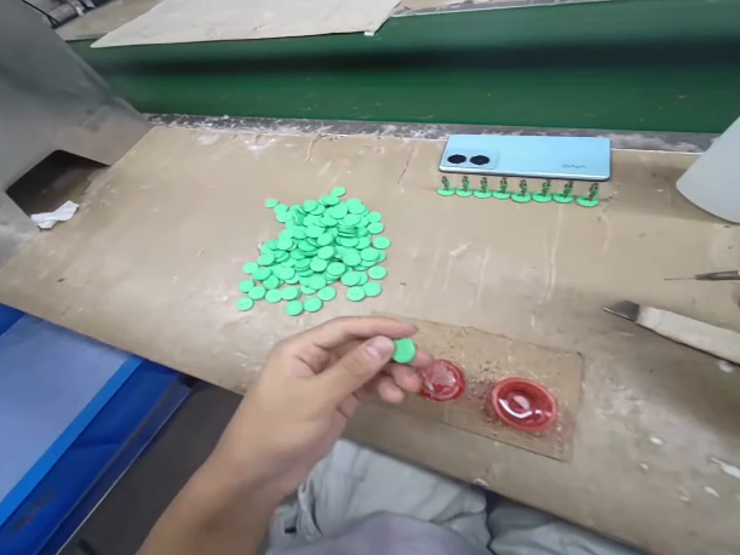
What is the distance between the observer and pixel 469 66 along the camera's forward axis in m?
0.503

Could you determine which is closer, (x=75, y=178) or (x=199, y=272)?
(x=199, y=272)

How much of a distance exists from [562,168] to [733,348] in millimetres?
230

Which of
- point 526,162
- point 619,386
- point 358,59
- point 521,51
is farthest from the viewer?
point 358,59

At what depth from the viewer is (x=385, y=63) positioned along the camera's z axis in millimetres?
543

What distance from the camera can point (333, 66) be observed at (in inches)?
22.05

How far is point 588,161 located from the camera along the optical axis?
38.1 centimetres

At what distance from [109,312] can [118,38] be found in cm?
102.1

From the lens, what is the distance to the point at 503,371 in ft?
1.031

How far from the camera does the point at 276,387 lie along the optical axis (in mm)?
228

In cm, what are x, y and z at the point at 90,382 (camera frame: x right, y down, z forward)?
(-45.9, 22.4, 64.0)

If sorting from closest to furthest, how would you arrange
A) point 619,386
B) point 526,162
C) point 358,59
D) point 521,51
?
1. point 619,386
2. point 526,162
3. point 521,51
4. point 358,59

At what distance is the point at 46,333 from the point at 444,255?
0.725 meters

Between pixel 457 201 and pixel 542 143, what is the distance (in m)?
0.130

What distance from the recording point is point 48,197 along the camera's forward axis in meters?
0.545

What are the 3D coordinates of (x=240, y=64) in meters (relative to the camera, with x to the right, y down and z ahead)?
(-0.247, -0.540, 0.624)

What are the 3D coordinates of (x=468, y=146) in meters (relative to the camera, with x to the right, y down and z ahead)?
(0.114, -0.198, 0.415)

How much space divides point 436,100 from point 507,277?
34.2 cm

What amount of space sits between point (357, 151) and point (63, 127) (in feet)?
1.347

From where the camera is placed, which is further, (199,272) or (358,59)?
(358,59)

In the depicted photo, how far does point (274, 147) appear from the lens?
1.584ft

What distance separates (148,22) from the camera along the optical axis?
2.702 ft

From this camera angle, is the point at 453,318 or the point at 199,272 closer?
the point at 453,318
